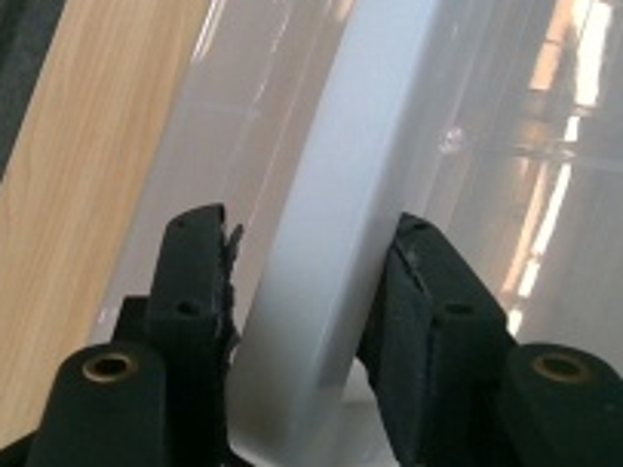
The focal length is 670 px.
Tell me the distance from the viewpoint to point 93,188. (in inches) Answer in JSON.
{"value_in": 16.2}

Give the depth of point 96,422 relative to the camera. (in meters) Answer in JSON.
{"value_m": 0.063}

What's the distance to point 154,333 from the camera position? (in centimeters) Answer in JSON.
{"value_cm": 7.9}

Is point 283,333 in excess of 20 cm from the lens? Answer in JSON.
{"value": false}

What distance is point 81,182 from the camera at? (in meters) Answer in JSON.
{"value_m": 0.417}

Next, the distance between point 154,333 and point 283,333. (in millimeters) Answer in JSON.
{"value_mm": 20}

